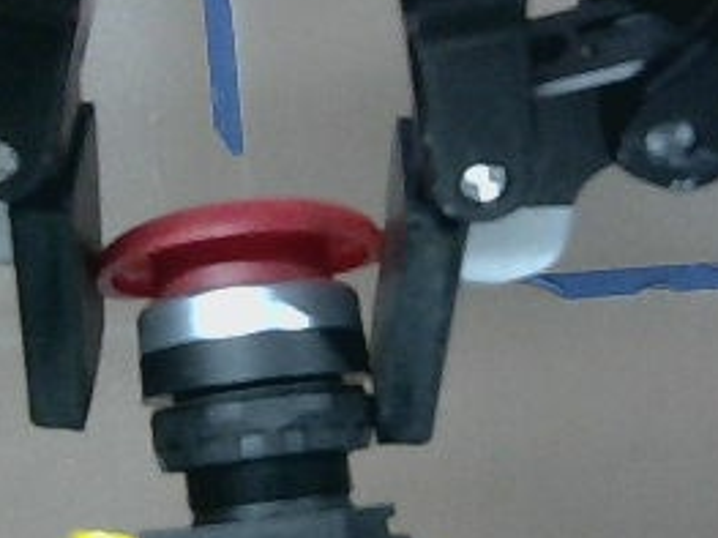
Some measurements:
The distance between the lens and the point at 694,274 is 47.4 cm.
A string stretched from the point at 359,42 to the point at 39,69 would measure 34.6 cm.
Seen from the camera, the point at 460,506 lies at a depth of 46.4 cm.
